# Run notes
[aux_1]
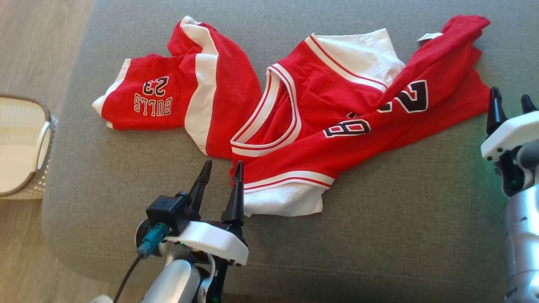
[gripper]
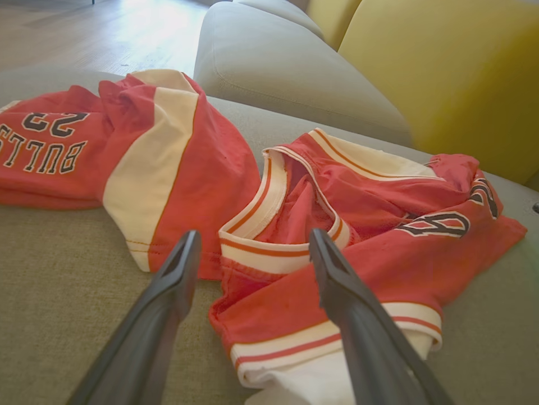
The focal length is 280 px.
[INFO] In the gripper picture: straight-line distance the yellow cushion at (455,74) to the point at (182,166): 80 cm
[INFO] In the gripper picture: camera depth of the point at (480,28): 68 cm
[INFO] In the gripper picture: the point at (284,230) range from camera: 20 cm
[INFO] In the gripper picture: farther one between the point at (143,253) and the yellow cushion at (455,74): The yellow cushion at (455,74)
